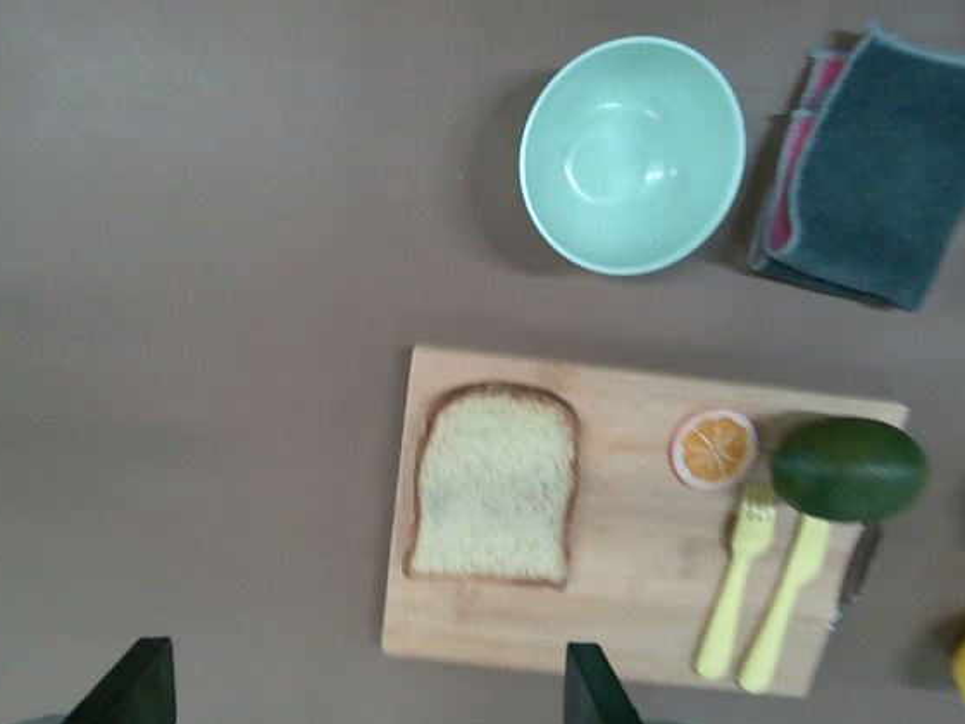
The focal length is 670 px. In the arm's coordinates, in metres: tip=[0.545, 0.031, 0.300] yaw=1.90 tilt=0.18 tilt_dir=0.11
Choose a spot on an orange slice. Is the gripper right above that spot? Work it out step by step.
Orange slice: at (712, 449)
Where the gripper would land: (415, 381)
Error right in the image ≈ 0.198 m
Error up in the image ≈ -0.045 m
Image right, in the arm's axes = (cos(yaw), sin(yaw)) = (cos(1.90), sin(1.90)) = (-0.323, 0.946)
Image up, in the arm's axes = (-sin(yaw), cos(yaw)) = (-0.946, -0.323)
Move = error right × image right + error up × image up = 0.198 × (-0.323, 0.946) + (-0.045) × (-0.946, -0.323) = (-0.021, 0.202) m
Target = tip + move = (0.545, 0.031) + (-0.021, 0.202) = (0.524, 0.233) m
Distance to move = √((-0.021)² + 0.202²) = 0.203 m
Lined up (within 0.02 m)? 0.203 ≥ 0.02, so no
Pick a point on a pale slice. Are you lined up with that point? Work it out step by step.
Pale slice: at (497, 466)
Where the gripper would land: (415, 381)
Error right in the image ≈ 0.055 m
Error up in the image ≈ -0.059 m
Image right, in the arm's axes = (cos(yaw), sin(yaw)) = (cos(1.90), sin(1.90)) = (-0.323, 0.946)
Image up, in the arm's axes = (-sin(yaw), cos(yaw)) = (-0.946, -0.323)
Move = error right × image right + error up × image up = 0.055 × (-0.323, 0.946) + (-0.059) × (-0.946, -0.323) = (0.038, 0.071) m
Target = tip + move = (0.545, 0.031) + (0.038, 0.071) = (0.583, 0.102) m
Distance to move = √(0.038² + 0.071²) = 0.081 m
Lined up (within 0.02 m)? 0.081 ≥ 0.02, so no
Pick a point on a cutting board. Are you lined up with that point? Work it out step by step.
Cutting board: at (647, 538)
Where the gripper would land: (415, 381)
Error right in the image ≈ 0.163 m
Error up in the image ≈ -0.115 m
Image right, in the arm's axes = (cos(yaw), sin(yaw)) = (cos(1.90), sin(1.90)) = (-0.323, 0.946)
Image up, in the arm's axes = (-sin(yaw), cos(yaw)) = (-0.946, -0.323)
Move = error right × image right + error up × image up = 0.163 × (-0.323, 0.946) + (-0.115) × (-0.946, -0.323) = (0.056, 0.191) m
Target = tip + move = (0.545, 0.031) + (0.056, 0.191) = (0.601, 0.222) m
Distance to move = √(0.056² + 0.191²) = 0.199 m
Lined up (within 0.02 m)? 0.199 ≥ 0.02, so no
